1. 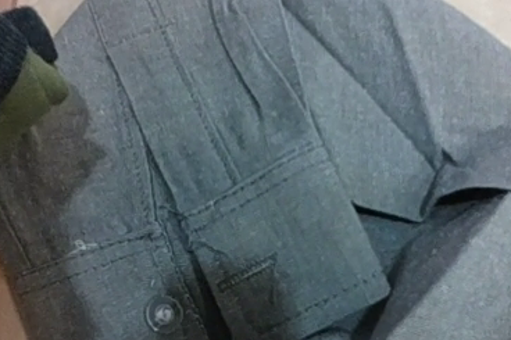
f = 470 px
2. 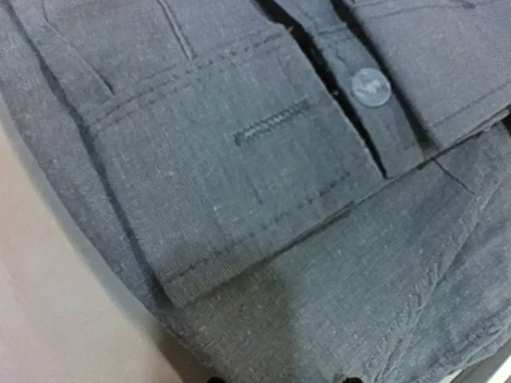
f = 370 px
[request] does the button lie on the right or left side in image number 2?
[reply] right
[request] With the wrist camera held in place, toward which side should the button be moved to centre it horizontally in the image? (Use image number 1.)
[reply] right
